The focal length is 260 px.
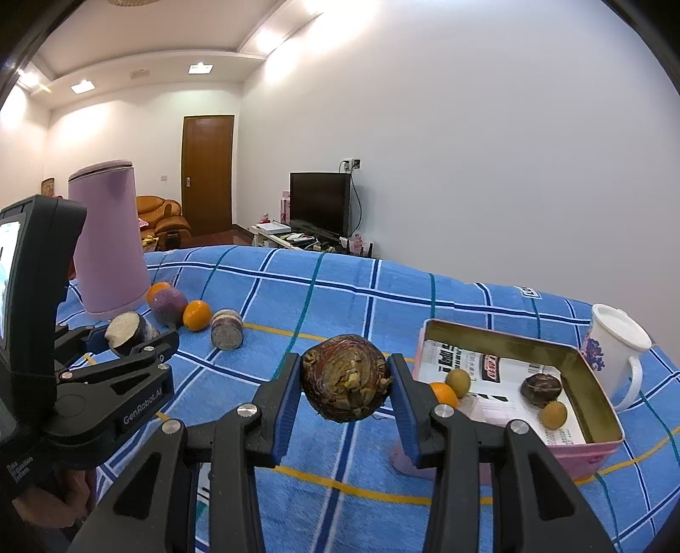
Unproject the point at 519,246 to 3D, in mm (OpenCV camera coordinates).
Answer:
(812, -213, 993)

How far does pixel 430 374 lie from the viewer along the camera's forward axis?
0.244 m

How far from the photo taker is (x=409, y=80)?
1.167m

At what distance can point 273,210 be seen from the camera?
287.2 centimetres

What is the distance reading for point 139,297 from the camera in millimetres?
322

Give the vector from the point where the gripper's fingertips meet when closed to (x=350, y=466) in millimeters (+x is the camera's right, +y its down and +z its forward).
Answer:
(4, 83, 23)

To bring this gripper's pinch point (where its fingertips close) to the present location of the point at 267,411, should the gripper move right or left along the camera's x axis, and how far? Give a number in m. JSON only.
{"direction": "left", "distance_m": 0.026}

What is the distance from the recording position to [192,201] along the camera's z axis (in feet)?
11.869

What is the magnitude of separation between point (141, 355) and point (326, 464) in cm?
13.8

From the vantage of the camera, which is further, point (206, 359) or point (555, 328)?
point (555, 328)

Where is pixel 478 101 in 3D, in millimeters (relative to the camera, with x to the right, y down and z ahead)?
(680, -964, 912)

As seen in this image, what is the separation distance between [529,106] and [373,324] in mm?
1278

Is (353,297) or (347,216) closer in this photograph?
(353,297)

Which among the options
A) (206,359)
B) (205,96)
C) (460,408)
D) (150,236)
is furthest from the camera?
(205,96)

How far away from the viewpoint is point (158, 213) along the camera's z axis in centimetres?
286.0

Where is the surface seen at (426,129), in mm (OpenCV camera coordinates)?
(470, -921, 1214)

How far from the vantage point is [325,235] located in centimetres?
185.9

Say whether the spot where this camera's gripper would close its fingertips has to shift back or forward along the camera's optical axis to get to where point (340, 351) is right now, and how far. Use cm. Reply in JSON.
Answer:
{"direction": "back", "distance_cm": 1.9}

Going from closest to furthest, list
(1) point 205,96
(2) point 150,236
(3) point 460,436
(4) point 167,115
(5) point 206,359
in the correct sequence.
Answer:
(3) point 460,436
(5) point 206,359
(2) point 150,236
(4) point 167,115
(1) point 205,96

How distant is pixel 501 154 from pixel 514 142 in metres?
0.100

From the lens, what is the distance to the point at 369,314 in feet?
1.034

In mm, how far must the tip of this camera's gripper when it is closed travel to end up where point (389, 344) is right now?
173

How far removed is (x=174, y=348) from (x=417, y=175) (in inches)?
58.72

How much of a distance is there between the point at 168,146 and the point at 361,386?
4657mm

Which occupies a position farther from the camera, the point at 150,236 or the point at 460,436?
the point at 150,236

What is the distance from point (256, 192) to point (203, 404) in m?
3.547

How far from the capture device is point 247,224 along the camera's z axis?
372.2cm
